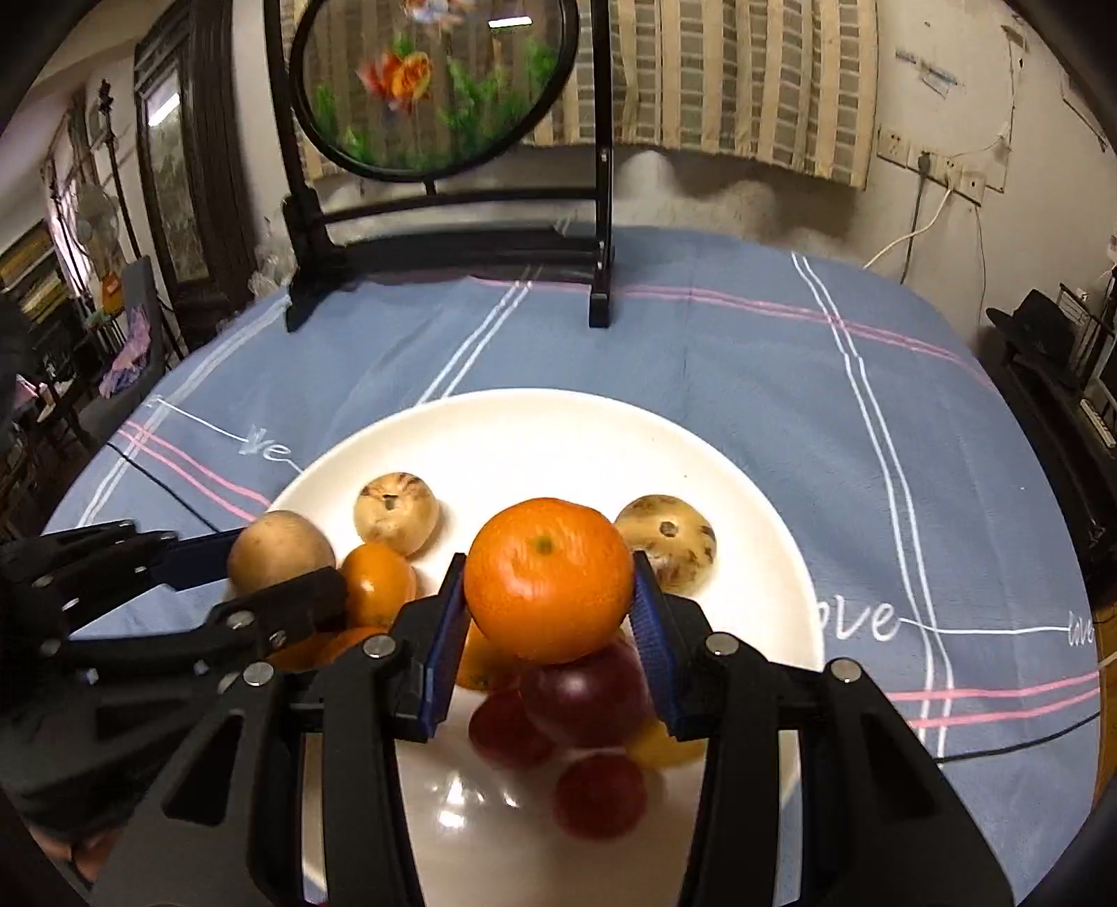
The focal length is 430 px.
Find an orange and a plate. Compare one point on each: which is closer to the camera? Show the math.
Orange: pixel (549, 568), depth ≈ 9.5 cm
Plate: pixel (576, 445), depth ≈ 22.3 cm
Comparison: 9.5 < 22.3
Closer: orange
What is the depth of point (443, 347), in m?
0.336
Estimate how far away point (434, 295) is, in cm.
40.1
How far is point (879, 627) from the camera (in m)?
0.145
